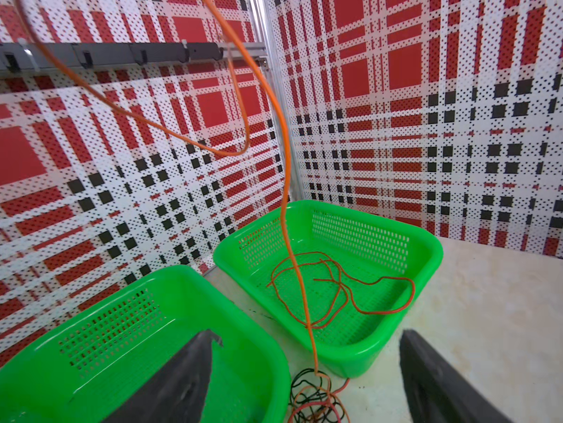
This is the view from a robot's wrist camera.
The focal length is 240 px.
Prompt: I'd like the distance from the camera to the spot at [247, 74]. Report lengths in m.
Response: 0.660 m.

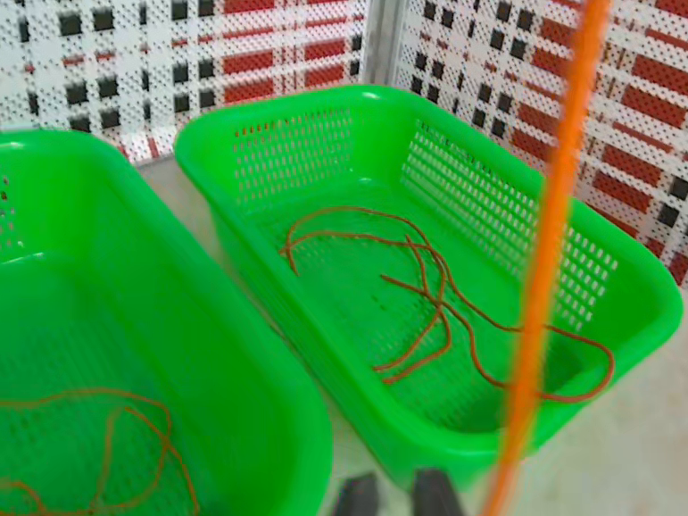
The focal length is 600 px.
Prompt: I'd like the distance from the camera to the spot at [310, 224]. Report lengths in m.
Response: 0.583 m.

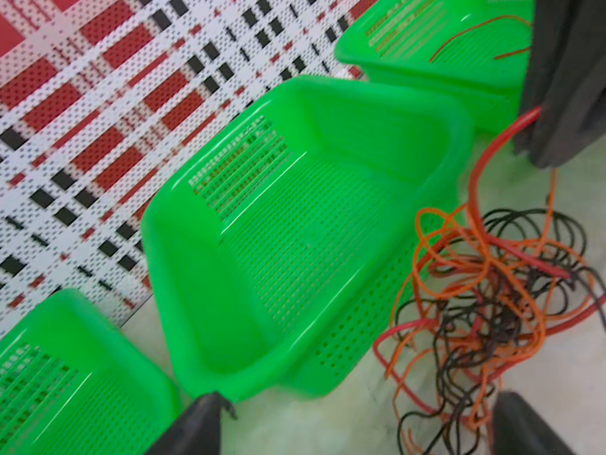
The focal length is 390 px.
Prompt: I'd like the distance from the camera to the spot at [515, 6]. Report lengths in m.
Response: 0.479 m.

